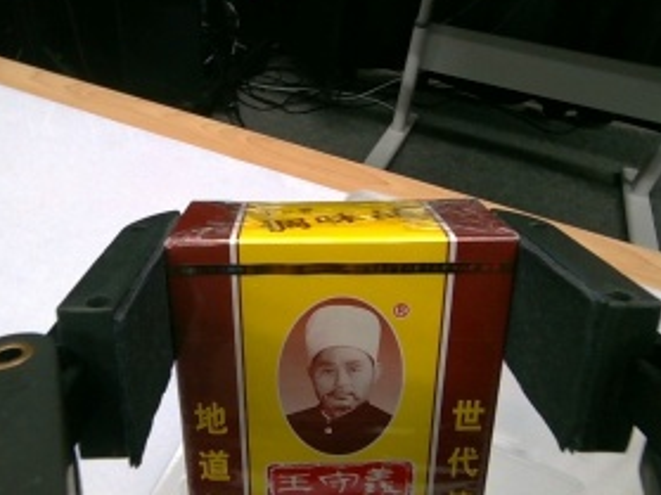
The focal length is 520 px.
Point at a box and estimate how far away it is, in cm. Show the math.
Location: (342, 299)
Edges: (176, 346), (503, 346)
Span in the image = 503 − 176 = 327 px
True span ≈ 5.5 cm
Distance = focal length × true span / span in the image = 520 × 5.5 / 327 = 8.7 cm
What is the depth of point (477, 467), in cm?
9.4
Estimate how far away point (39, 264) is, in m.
0.32
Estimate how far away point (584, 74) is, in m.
1.48
